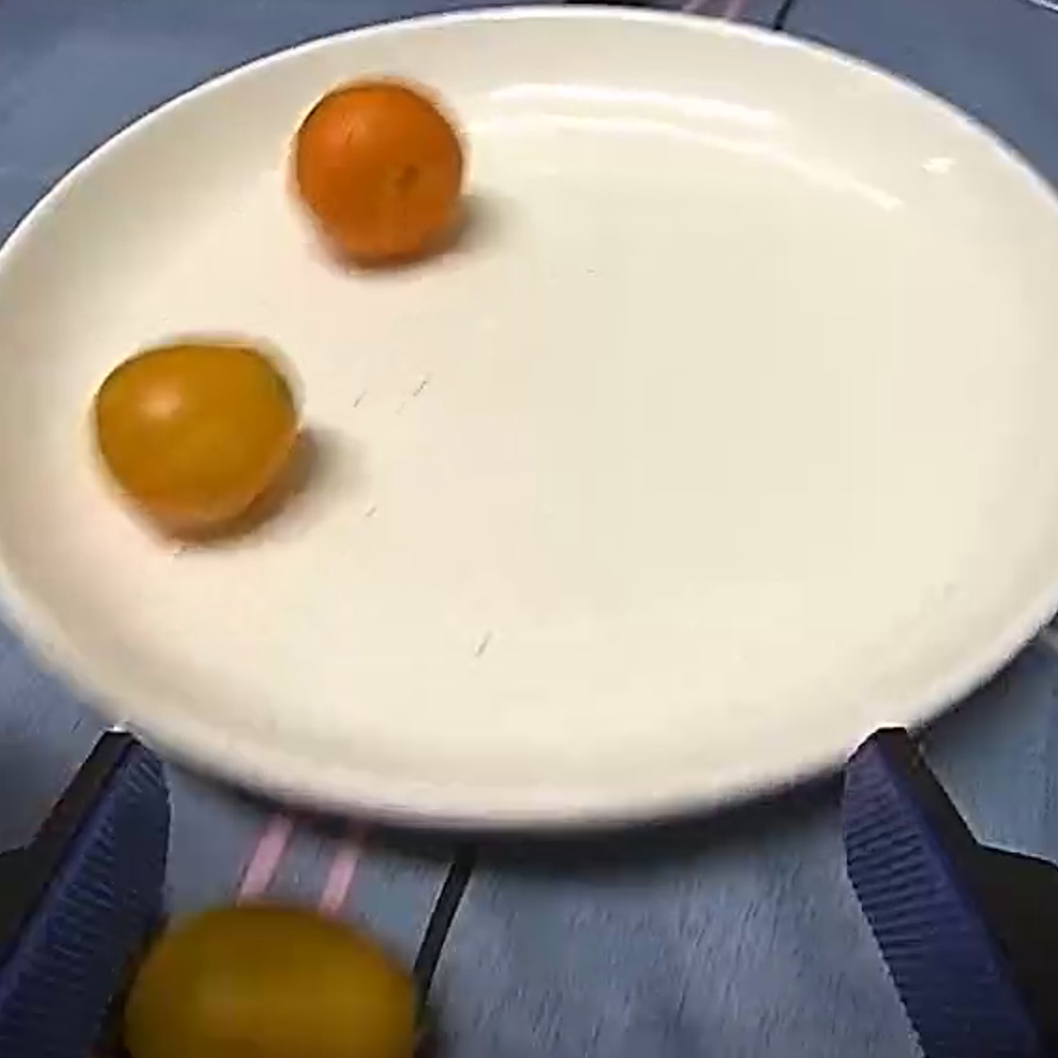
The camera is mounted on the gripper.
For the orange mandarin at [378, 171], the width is 4.3 centimetres.
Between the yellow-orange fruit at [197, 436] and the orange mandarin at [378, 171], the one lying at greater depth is the orange mandarin.
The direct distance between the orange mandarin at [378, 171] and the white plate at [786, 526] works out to 13.0 centimetres.
